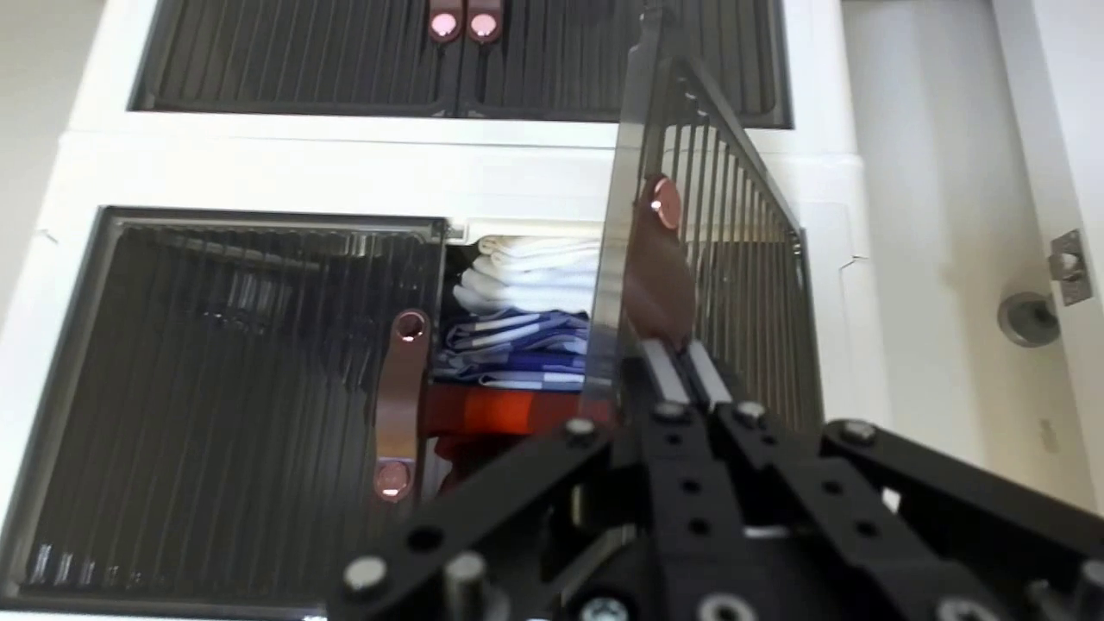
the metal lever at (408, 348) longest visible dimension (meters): 0.093
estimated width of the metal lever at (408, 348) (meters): 0.021
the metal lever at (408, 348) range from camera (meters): 0.309
